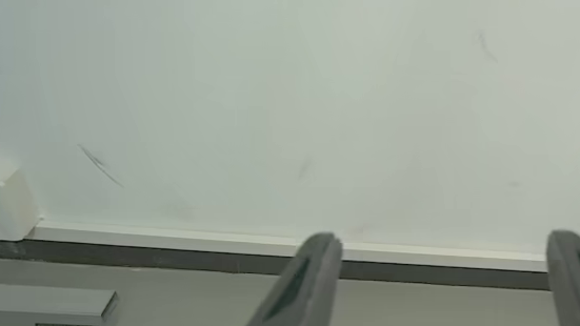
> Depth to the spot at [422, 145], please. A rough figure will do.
about 65 centimeters
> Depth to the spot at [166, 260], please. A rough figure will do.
about 82 centimeters
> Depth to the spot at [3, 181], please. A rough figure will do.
about 75 centimeters
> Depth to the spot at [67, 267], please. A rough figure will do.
about 85 centimeters
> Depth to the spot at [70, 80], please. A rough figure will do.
about 70 centimeters
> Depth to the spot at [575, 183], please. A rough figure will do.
about 63 centimeters
